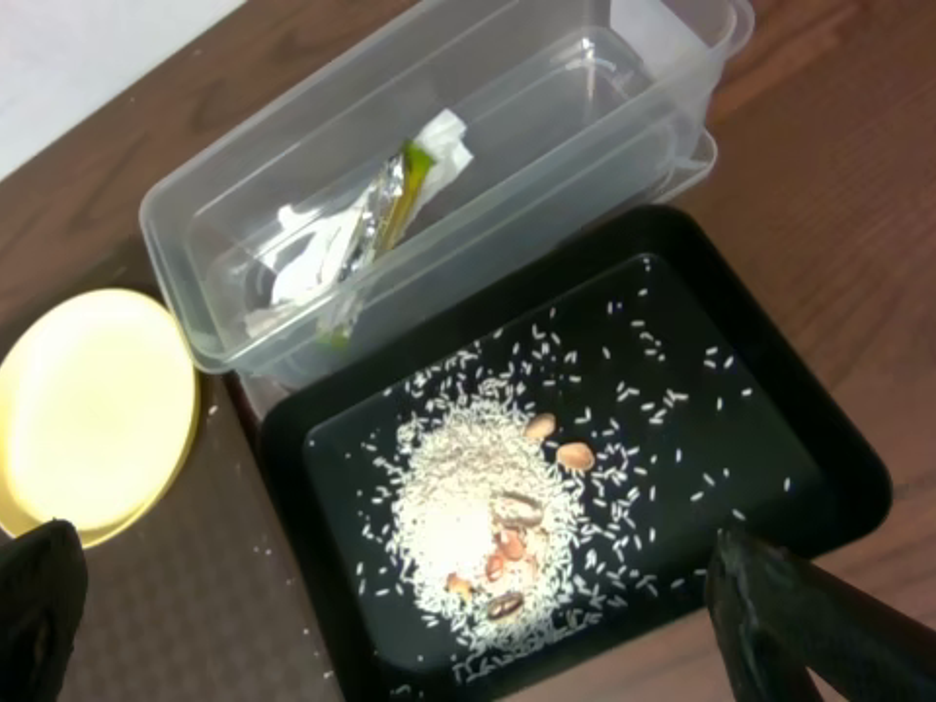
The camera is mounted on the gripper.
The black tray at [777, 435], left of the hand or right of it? right
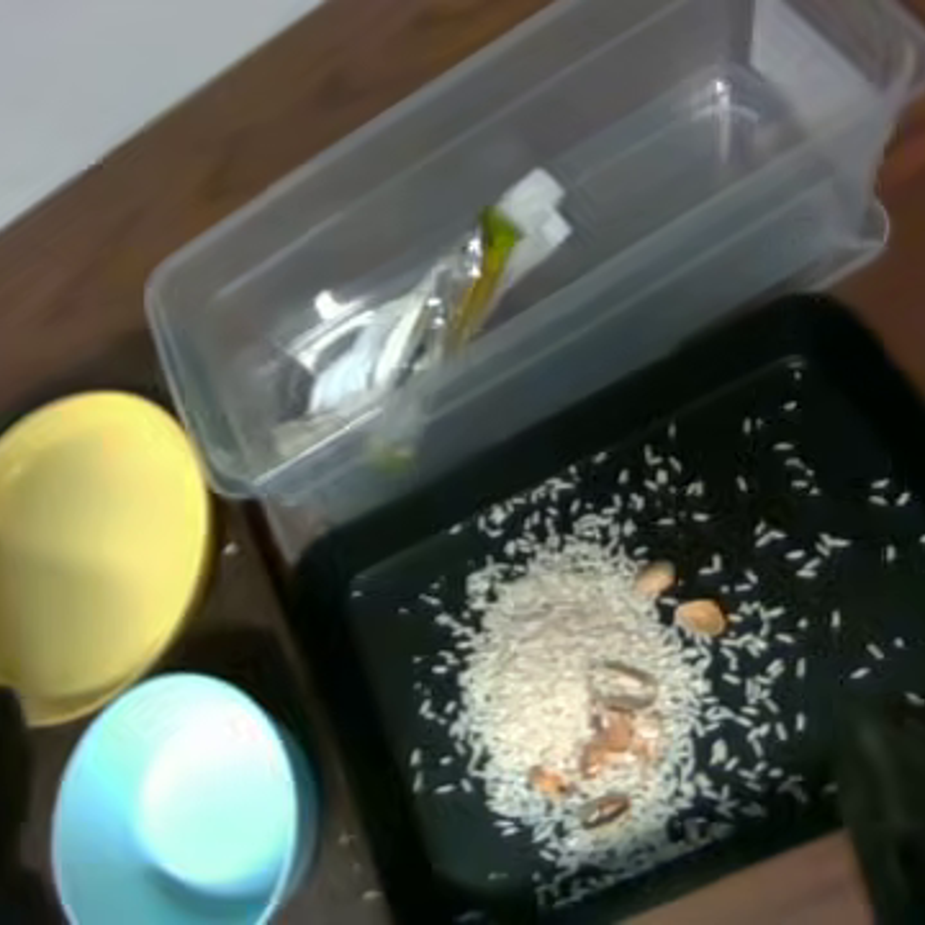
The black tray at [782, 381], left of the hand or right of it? right
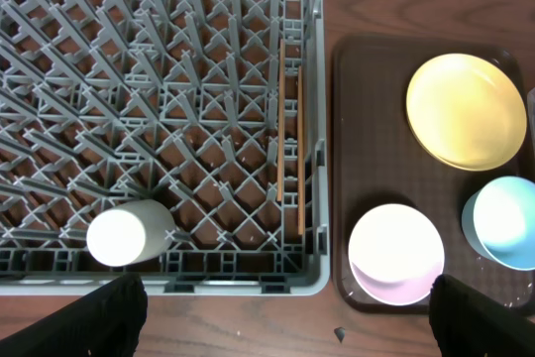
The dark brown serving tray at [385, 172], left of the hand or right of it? right
